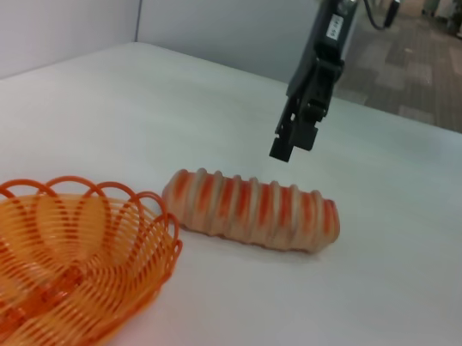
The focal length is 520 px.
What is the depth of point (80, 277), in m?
0.369
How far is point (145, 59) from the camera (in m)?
0.832
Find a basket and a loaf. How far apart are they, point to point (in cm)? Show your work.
Basket: pixel (88, 257), depth ≈ 38.7 cm
Loaf: pixel (271, 216), depth ≈ 42.4 cm
Difference in the image plane ≈ 13.6 cm
Depth difference = 42.4 - 38.7 = 3.7 cm
Total distance = √(difference in the image plane² + depth difference²) = √(13.6² + 3.7²) = 14.1 cm
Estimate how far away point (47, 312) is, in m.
0.334
